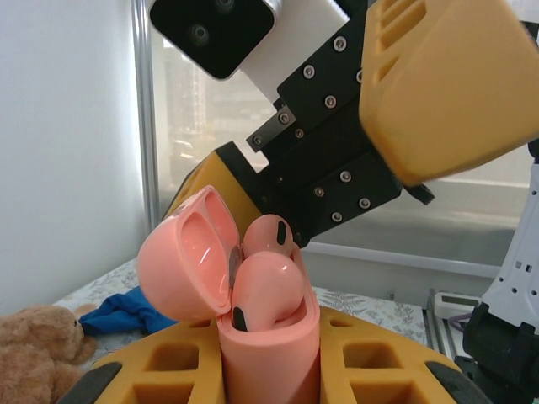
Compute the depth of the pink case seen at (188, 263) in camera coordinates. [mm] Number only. 60
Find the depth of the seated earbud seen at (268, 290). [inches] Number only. 2.5
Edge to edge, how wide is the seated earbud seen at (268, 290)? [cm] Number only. 1.4
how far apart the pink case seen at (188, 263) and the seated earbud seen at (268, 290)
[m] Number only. 0.016
